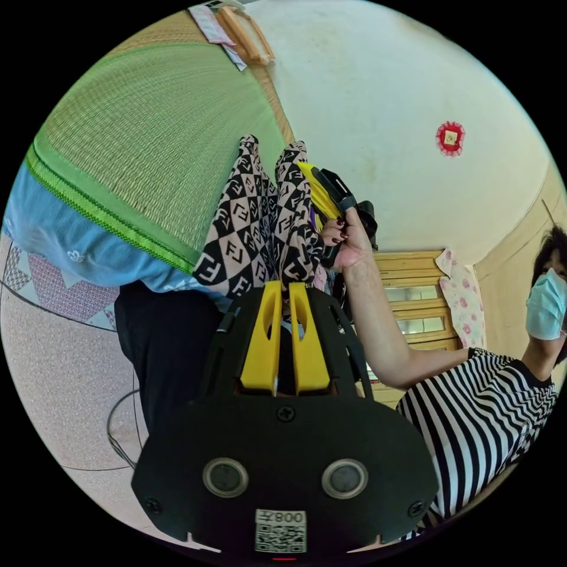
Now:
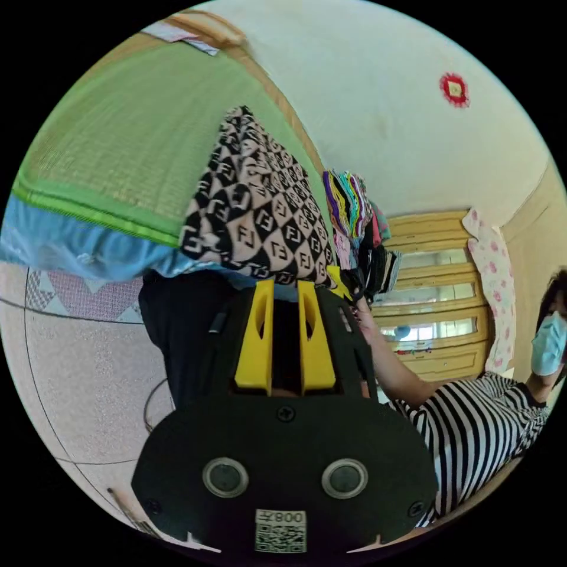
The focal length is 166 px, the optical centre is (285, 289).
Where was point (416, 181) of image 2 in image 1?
[395, 221]
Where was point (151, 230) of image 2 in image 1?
[154, 244]
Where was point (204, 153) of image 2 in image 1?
[214, 172]
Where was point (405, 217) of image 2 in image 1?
[380, 254]
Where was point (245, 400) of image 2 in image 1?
on the gripper
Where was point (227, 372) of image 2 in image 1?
on the gripper
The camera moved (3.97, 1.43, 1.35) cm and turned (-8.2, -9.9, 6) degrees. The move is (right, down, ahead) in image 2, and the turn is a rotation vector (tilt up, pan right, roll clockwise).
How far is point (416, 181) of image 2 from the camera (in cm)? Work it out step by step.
In image 1: (395, 221)
Lens distortion: too large to triangulate
Estimated depth ~ 130.0 cm
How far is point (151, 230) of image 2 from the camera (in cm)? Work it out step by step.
In image 1: (154, 244)
Lens distortion: too large to triangulate
Estimated depth ~ 17.7 cm
